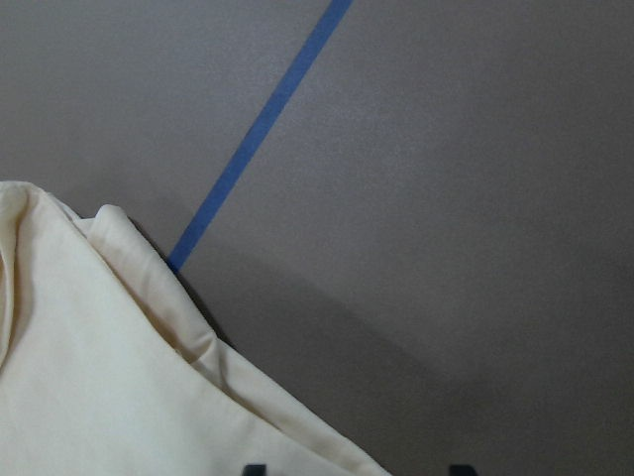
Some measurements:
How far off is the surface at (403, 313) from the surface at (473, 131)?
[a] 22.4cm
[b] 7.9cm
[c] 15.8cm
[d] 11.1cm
[b]
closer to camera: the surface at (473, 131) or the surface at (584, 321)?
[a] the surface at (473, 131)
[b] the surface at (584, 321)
[b]
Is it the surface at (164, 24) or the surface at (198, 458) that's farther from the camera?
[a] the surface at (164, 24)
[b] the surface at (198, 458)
[a]
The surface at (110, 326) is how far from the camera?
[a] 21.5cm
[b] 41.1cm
[a]
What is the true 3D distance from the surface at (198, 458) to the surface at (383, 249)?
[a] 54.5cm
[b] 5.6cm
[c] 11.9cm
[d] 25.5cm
[c]
